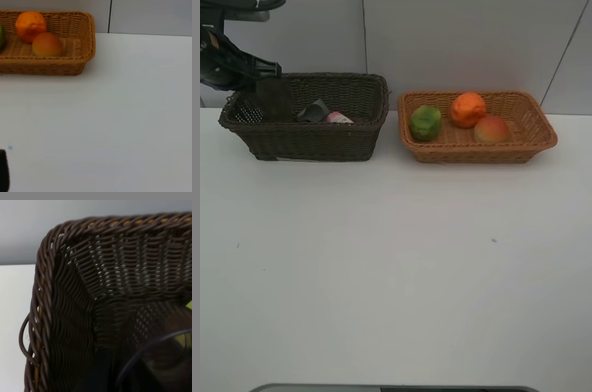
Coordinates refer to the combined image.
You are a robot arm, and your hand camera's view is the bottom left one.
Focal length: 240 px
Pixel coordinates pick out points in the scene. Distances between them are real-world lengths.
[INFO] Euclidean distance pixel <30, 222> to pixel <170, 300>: 18.0 centimeters
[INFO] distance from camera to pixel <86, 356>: 23.0 centimeters
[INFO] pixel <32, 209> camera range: 26.7 centimeters
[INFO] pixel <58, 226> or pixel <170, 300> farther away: pixel <170, 300>
